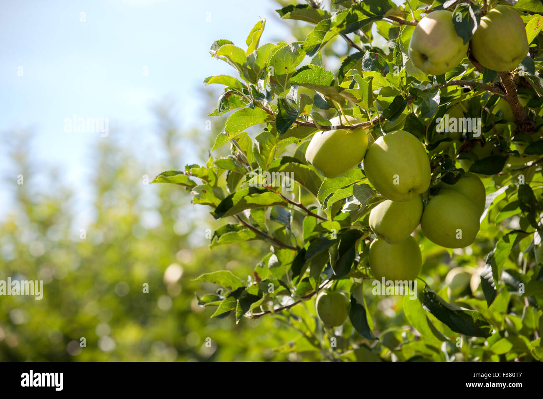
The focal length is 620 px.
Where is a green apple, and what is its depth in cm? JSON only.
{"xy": [398, 166], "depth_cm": 61.9}
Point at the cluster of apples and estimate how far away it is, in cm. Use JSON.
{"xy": [402, 197], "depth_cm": 64.7}
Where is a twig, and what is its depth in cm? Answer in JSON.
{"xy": [329, 128], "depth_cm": 65.9}
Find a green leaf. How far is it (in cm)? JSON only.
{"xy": [246, 201], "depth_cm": 75.9}
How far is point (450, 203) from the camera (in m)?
0.673
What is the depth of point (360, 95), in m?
0.647
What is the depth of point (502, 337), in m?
0.955
